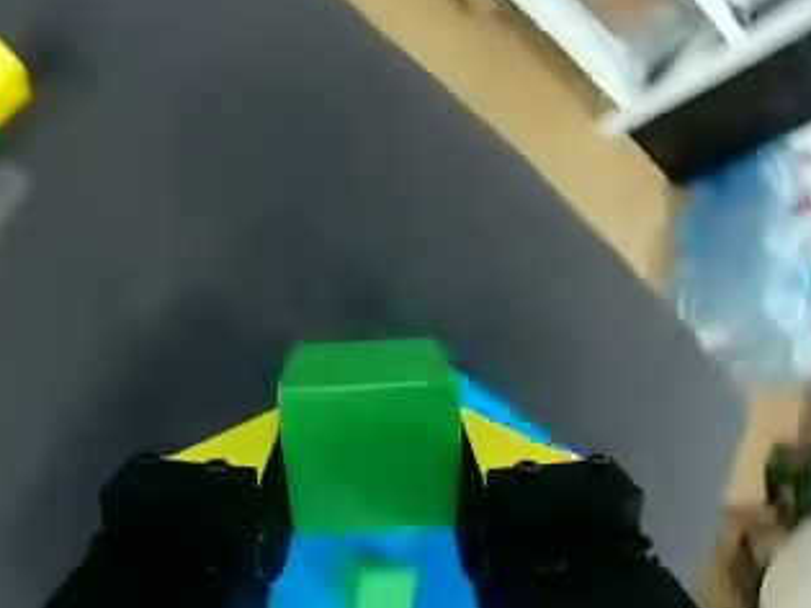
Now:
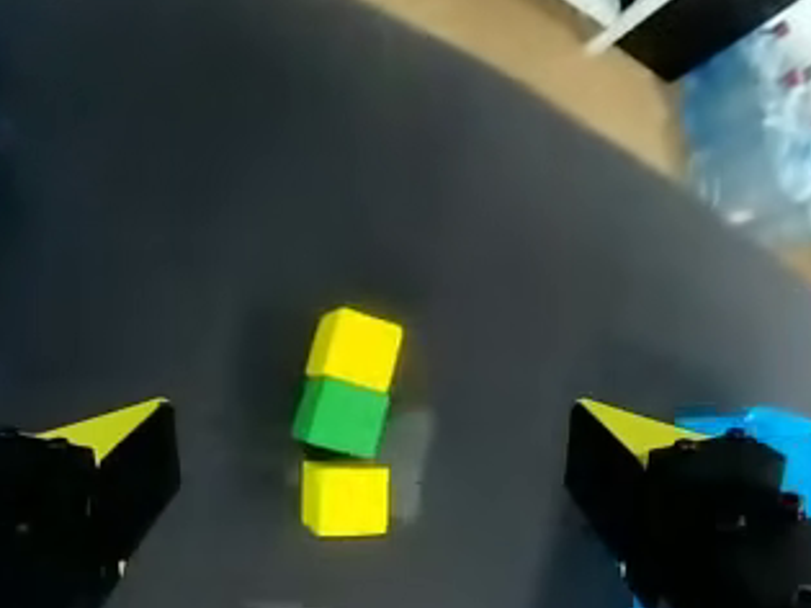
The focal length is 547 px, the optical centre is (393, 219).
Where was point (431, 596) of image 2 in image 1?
out of view
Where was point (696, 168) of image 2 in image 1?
[678, 278]
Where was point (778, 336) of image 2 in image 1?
[604, 372]
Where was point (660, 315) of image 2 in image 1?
[374, 236]
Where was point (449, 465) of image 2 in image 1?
[21, 231]
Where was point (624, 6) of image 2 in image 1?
[644, 91]
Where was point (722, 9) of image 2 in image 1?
[752, 122]
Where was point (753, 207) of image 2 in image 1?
[730, 330]
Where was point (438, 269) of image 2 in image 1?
[111, 69]
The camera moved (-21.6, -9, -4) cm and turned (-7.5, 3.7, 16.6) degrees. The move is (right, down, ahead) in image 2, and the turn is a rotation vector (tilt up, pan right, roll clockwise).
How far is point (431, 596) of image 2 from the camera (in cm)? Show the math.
In image 1: out of view, so can't triangulate
Estimated depth ≈ 22.3 cm
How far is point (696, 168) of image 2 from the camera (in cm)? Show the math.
In image 1: (678, 278)
Lens distortion: too large to triangulate
Estimated depth ≈ 158.2 cm
